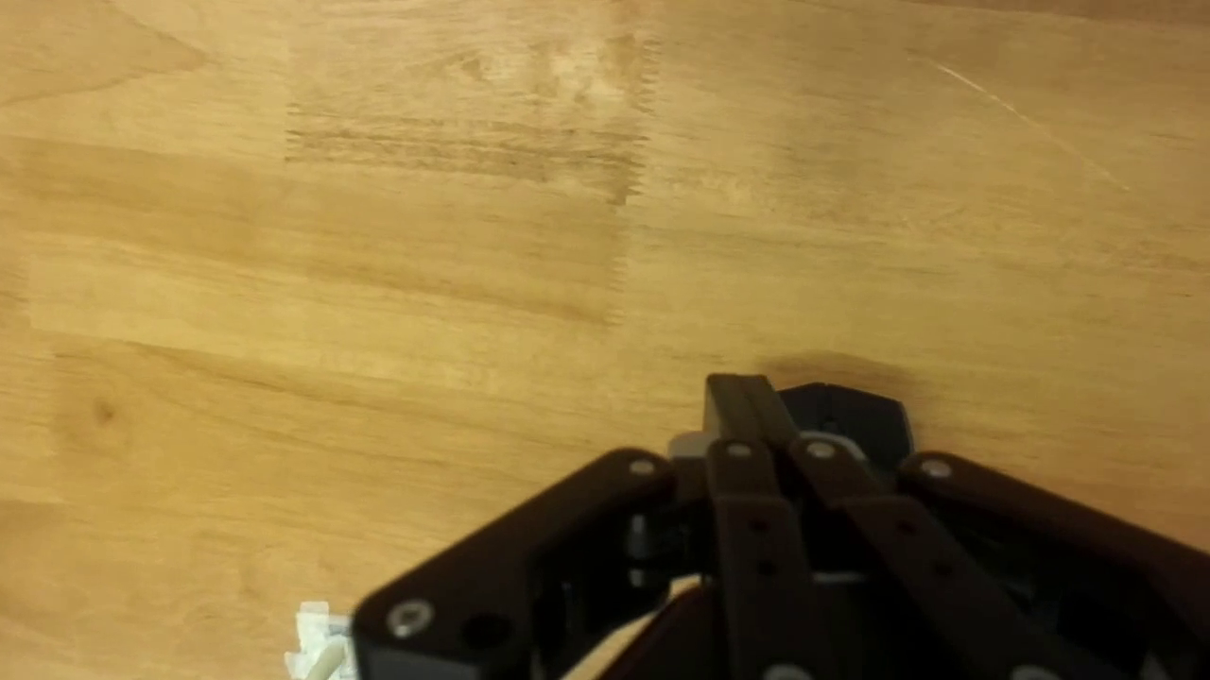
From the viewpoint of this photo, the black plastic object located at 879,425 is 24.0 cm away.
